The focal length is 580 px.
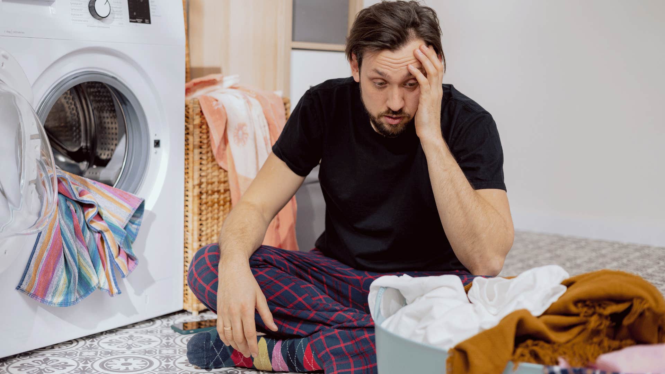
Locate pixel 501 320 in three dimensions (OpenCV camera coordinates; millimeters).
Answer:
(195, 154, 675)

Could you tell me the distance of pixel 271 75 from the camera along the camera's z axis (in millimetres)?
2414

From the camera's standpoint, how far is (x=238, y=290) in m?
1.06

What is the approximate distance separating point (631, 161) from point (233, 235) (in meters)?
2.45

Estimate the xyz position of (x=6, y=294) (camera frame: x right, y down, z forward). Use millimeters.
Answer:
(-764, 252, 1368)

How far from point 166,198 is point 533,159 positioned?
2.20 m

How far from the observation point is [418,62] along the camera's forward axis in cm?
122

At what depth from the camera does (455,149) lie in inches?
50.9

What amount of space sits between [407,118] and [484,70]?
7.21ft

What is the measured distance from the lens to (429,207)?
4.41 ft

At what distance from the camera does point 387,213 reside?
4.48ft

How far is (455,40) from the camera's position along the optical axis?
3.37 m

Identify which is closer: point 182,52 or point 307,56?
point 182,52

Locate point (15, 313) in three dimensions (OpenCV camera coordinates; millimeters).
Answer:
(-758, 303, 1396)

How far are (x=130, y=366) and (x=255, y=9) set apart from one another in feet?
4.86

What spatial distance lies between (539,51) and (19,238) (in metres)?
2.69

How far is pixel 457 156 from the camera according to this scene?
4.23ft

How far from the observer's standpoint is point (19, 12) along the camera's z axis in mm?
1328

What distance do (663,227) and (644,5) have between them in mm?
1103

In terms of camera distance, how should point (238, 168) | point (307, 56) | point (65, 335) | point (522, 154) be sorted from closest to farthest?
1. point (65, 335)
2. point (238, 168)
3. point (307, 56)
4. point (522, 154)

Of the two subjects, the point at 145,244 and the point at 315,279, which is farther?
the point at 145,244

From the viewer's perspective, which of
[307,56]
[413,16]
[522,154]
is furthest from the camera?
[522,154]

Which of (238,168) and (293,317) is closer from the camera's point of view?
(293,317)
